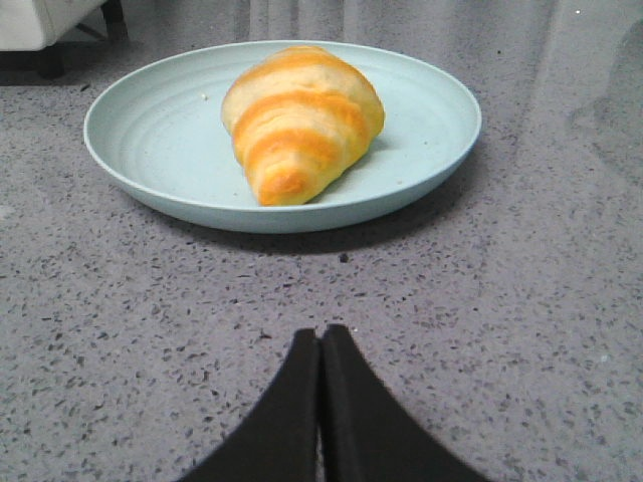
**What is the distance between the bread located at (302,119) and the pale green plate located at (152,141), measured point to point? Round it.**
4 inches

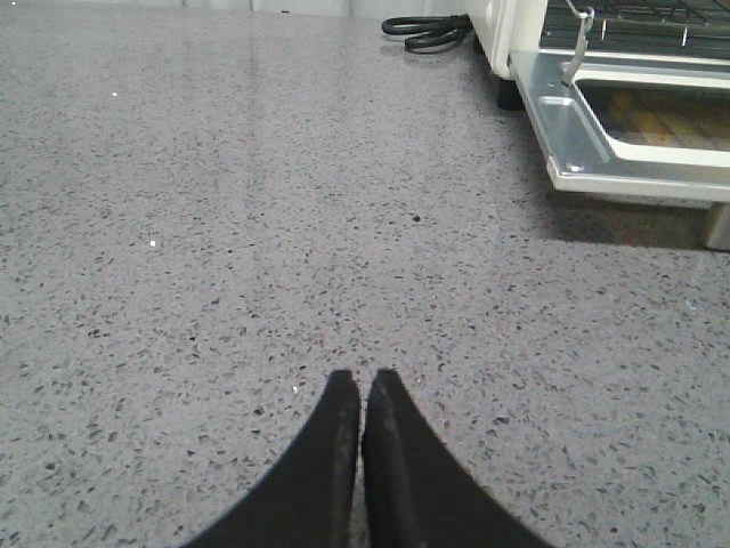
**What is the distance between pixel (631,360) and pixel (528,126), measured point to point? Round it.**
8 inches

